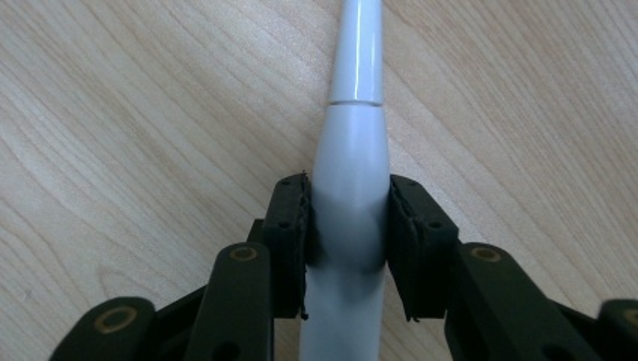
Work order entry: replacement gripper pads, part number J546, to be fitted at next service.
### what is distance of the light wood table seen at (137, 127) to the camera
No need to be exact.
4 inches

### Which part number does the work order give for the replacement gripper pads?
The work order gives part number J546.

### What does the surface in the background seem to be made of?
It seems to be made of light wood, or something with a wood-look finish.

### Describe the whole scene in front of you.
A long, smooth white object with a tapered end sits between the two black jaws of my gripper. Behind it is a pale surface with a wood grain pattern. Nothing else is lying on the part of the surface I can see.

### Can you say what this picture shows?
It shows a black two-jaw gripper around a smooth, tapered white object, above a pale wood-grain surface.

